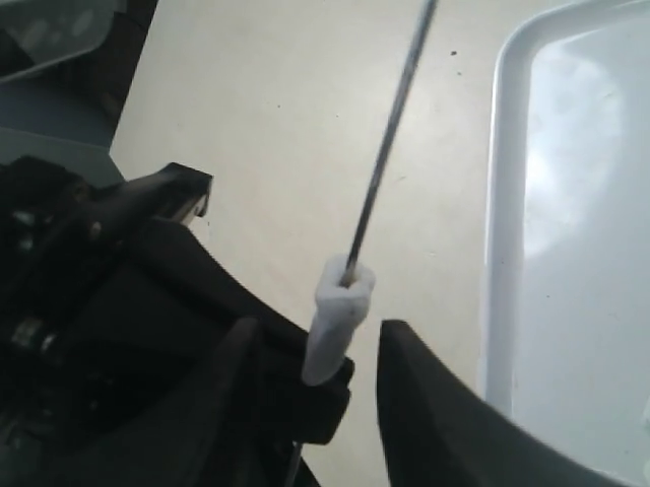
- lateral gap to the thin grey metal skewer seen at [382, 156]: 5 centimetres to the right.
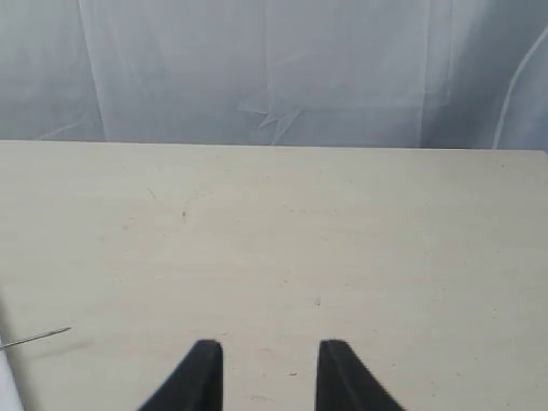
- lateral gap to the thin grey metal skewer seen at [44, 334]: 16 centimetres to the left.
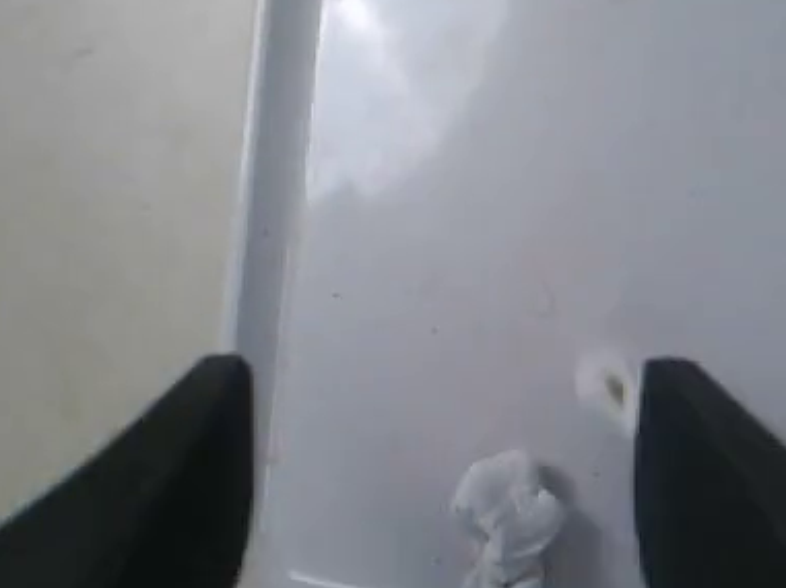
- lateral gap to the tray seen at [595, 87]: 4 centimetres to the right.
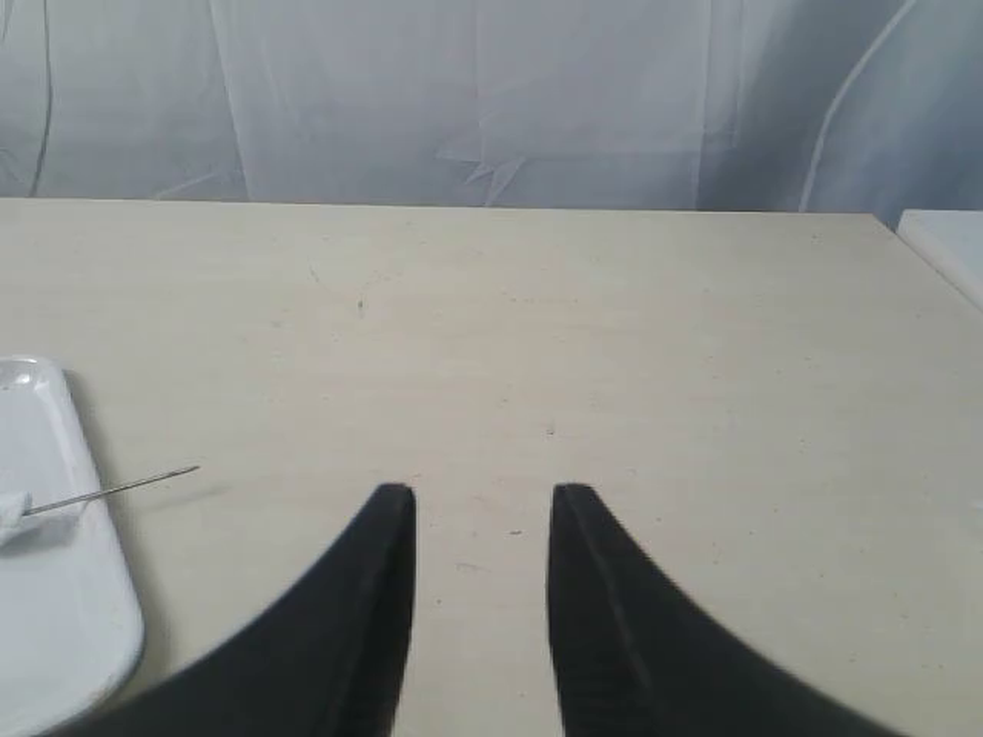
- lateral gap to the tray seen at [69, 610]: 17 centimetres to the left.
